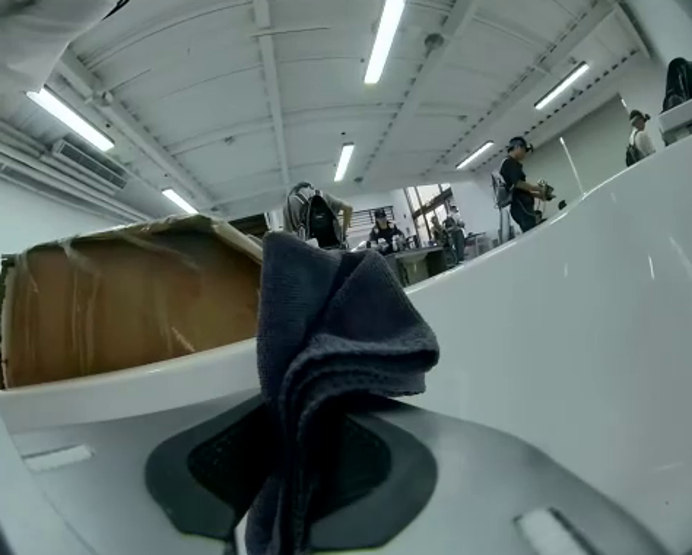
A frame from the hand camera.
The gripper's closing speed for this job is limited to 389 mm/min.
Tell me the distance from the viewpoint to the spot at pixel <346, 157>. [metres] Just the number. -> 3.62
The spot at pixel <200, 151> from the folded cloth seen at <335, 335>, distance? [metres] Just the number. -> 3.81
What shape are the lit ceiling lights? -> They are long, narrow and straight, like tubes.
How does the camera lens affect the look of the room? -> Wide-angle, with curved distortion
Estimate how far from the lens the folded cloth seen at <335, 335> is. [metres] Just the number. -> 0.09
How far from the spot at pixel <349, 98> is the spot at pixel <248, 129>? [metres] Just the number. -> 1.48
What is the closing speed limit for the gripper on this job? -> The gripper's closing speed limit is 389 mm/min.
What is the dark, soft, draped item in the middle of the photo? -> A folded cloth
